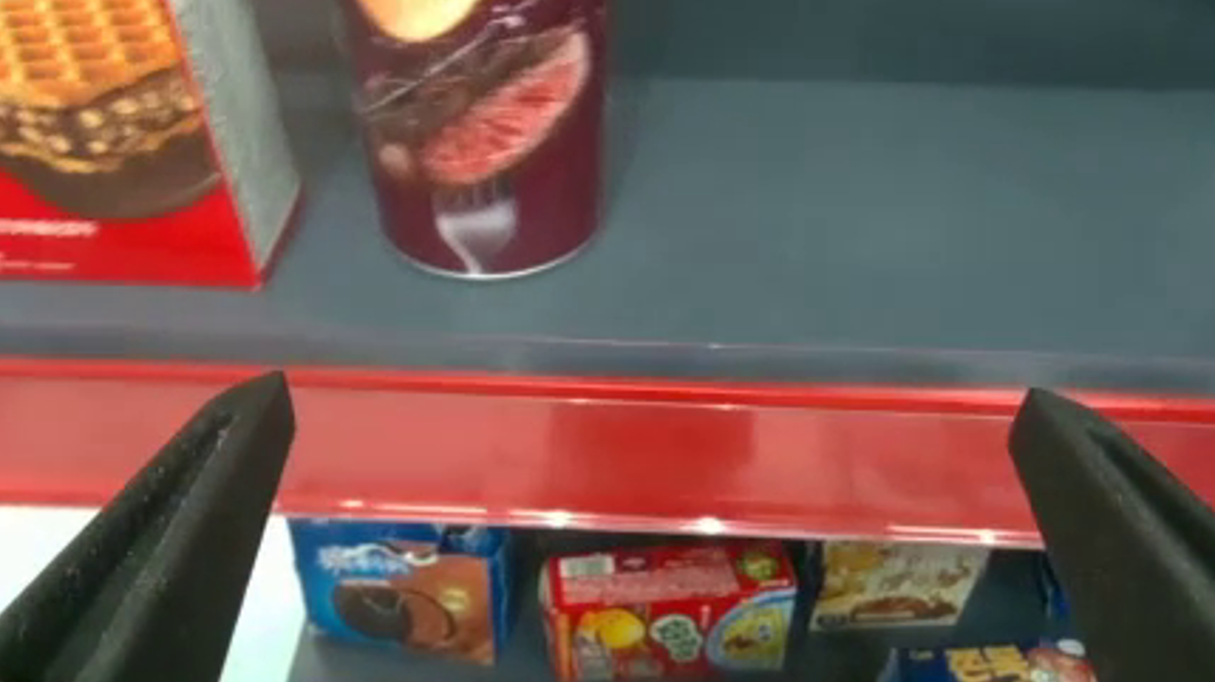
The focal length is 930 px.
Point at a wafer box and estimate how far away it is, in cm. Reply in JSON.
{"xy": [43, 89], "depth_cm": 20.7}
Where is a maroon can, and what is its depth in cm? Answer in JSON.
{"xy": [480, 103], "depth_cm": 21.3}
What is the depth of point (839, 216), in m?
0.263
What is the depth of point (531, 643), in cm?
62.3
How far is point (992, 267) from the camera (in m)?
0.247
